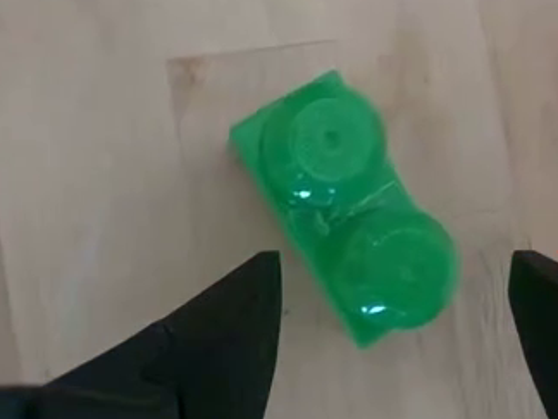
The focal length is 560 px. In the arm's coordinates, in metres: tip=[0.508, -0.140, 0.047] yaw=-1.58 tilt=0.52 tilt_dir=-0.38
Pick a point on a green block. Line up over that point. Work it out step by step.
Green block: pixel (376, 245)
Going straight down, the gripper lands at: (380, 269)
Offset right in the image: about -0.001 m
Offset up in the image: about 0.005 m
Image right, in the arm's axes = (cos(yaw), sin(yaw)) = (cos(-1.58), sin(-1.58)) = (-0.009, -1.000)
Image up, in the arm's axes = (-sin(yaw), cos(yaw)) = (1.000, -0.009)
Move = offset right * image right + offset up * image up = -0.001 * (-0.009, -1.000) + 0.005 * (1.000, -0.009) = (0.005, 0.001) m
New position = tip + move = (0.508, -0.140) + (0.005, 0.001) = (0.513, -0.139) m
Distance to move = sqrt(0.005^2 + 0.001^2) = 0.005 m
Lined up already (within 0.02 m)? 0.005 < 0.02, so yes
